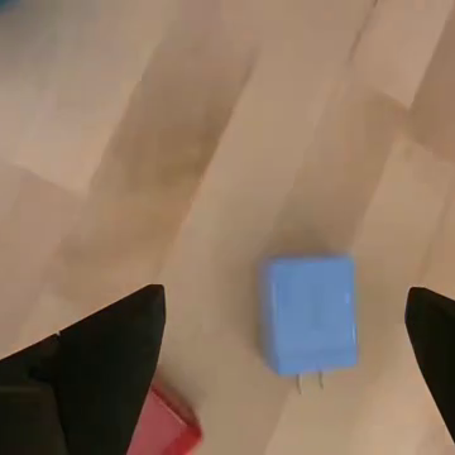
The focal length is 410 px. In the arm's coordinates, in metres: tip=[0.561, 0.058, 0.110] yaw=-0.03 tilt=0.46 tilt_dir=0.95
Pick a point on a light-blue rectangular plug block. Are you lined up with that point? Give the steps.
Light-blue rectangular plug block: at (309, 315)
Where the gripper would land: (210, 274)
Gap right in the image ≈ 0.045 m
Gap up in the image ≈ -0.019 m
Image right, in the arm's axes = (cos(yaw), sin(yaw)) = (cos(-0.03), sin(-0.03)) = (1.000, -0.030)
Image up, in the arm's axes = (-sin(yaw), cos(yaw)) = (0.030, 1.000)
Move = gap right × image right + gap up × image up = 0.045 × (1.000, -0.030) + (-0.019) × (0.030, 1.000) = (0.044, -0.020) m
Goal = tip + move = (0.561, 0.058) + (0.044, -0.020) = (0.605, 0.038) m
Distance to move = √(0.044² + (-0.020)²) = 0.048 m
Lined up (within 0.02 m)? 0.048 ≥ 0.02, so no
